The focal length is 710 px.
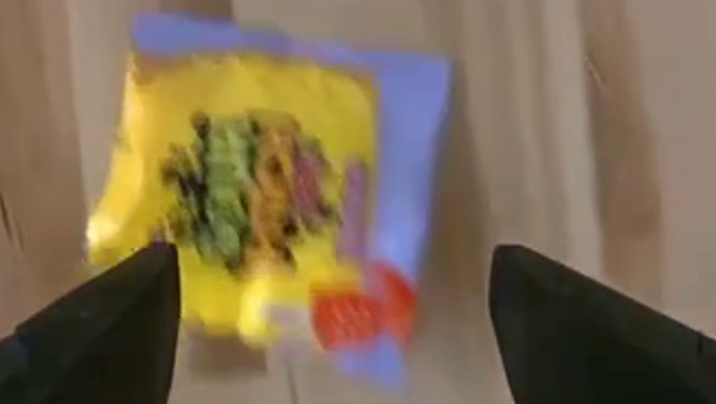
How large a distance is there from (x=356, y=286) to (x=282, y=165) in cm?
3.5

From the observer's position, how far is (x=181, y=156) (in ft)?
0.568

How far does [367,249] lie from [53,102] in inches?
3.57

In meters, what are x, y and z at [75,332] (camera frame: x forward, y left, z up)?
(0.072, 0.029, -0.014)

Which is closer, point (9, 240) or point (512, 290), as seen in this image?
point (512, 290)

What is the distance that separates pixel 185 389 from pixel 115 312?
0.118 m

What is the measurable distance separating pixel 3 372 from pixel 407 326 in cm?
12.6

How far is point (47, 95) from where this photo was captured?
0.588ft

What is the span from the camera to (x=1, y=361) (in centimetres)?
6.5

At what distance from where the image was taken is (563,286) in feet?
0.304

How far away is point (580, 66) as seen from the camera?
7.30 inches

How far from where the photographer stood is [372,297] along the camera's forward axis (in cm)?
17.7

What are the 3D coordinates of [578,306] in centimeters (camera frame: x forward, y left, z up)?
(8.7, -2.5, -1.2)

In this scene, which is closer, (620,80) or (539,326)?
(539,326)

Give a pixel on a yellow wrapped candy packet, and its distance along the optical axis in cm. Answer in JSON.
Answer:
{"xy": [264, 205], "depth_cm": 17.4}

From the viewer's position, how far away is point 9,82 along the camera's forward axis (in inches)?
7.03

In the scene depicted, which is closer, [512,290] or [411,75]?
[512,290]

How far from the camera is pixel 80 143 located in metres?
0.181
